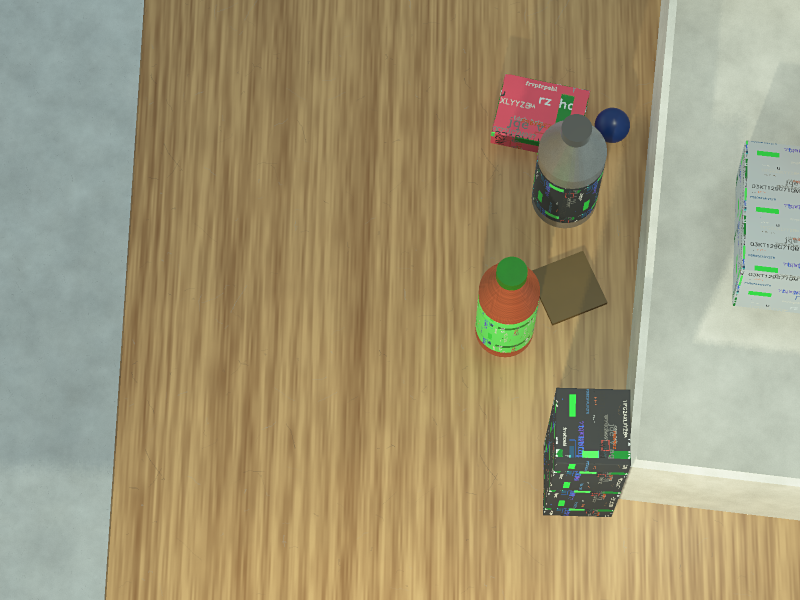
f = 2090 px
distance from camera to the bottle located at (568,172)? Answer: about 6.8 ft
the camera and the tile located at (569,288) more than 12 ft apart? Write 1 for yes and 0 for no. Answer: 0
What distance separates the box located at (533,110) from the camera? Answer: about 7.3 ft
Distance of the spot at pixel (545,292) from the lens? Answer: about 7.1 ft
